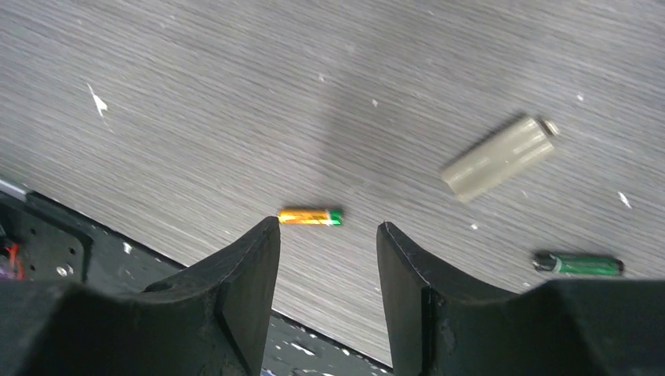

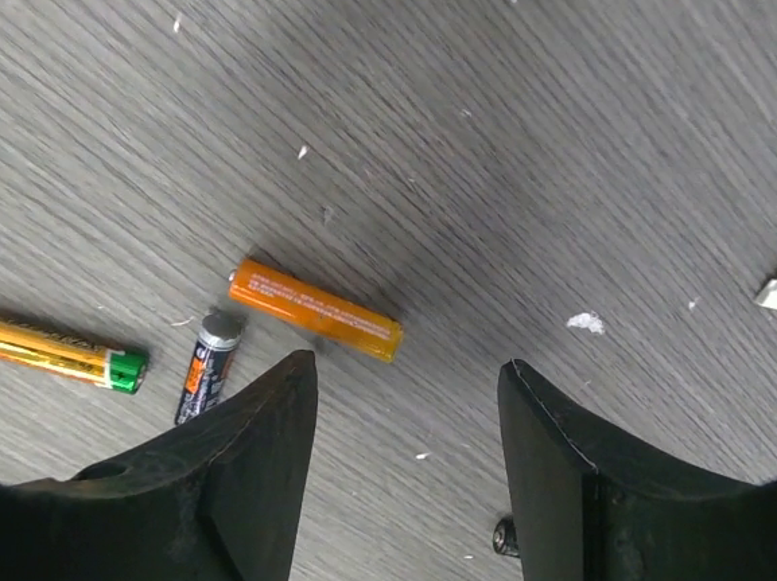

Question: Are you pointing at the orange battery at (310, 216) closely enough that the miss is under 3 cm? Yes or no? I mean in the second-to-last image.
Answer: no

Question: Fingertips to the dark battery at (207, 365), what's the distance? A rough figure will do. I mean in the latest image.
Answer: 5 cm

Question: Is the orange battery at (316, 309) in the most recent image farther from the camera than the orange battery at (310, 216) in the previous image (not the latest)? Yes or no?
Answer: no

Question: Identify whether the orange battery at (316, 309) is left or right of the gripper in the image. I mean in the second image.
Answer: left

